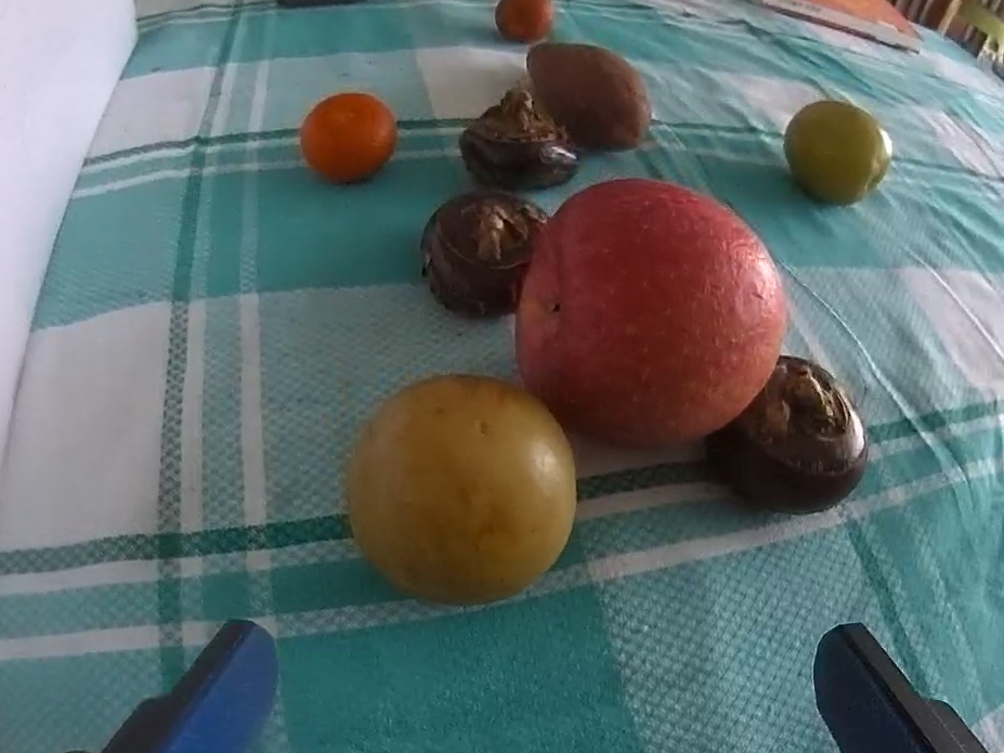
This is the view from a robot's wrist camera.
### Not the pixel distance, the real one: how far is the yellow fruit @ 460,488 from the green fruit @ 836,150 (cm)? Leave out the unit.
23.4

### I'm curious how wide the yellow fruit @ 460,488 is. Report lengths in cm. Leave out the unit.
4.5

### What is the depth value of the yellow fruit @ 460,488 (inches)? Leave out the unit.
4.6

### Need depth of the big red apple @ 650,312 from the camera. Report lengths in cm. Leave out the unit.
12.7

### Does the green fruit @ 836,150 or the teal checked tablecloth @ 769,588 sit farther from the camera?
green fruit

